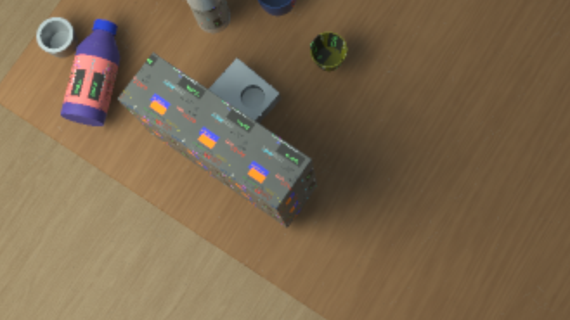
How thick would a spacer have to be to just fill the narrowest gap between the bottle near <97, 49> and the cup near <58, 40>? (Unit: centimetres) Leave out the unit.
1.1
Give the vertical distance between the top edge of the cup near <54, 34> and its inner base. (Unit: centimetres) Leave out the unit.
3.2
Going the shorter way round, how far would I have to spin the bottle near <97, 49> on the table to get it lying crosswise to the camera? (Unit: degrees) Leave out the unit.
79
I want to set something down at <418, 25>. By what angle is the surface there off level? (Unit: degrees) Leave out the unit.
0
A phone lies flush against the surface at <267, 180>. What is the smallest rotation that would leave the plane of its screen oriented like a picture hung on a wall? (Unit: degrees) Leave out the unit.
90
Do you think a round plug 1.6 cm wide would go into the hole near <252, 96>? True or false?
True
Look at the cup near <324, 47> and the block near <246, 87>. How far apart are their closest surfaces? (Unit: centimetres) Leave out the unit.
5.9
